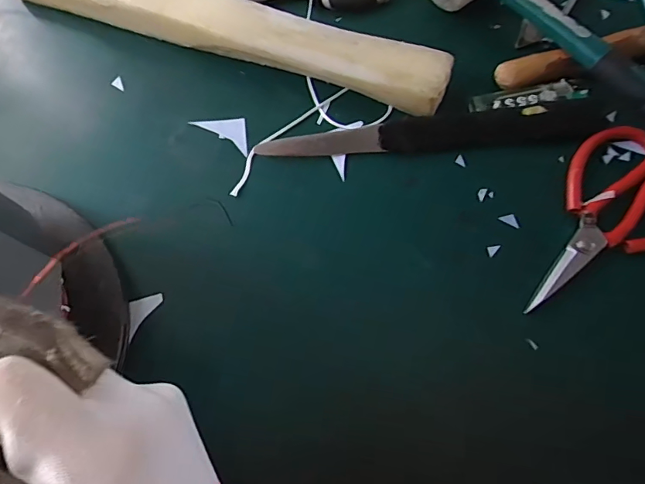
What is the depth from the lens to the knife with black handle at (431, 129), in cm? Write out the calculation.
Edge pixels: (254, 153), (606, 117)
True size across the line of sight ≈ 24.8 cm
Apparent size = √((606 - 254)² + (153 - 117)²) = 354 px
Focal length ≈ 460 px
Distance from the camera = focal length × true size / apparent size = 460 × 24.8 / 354 = 32.2 cm
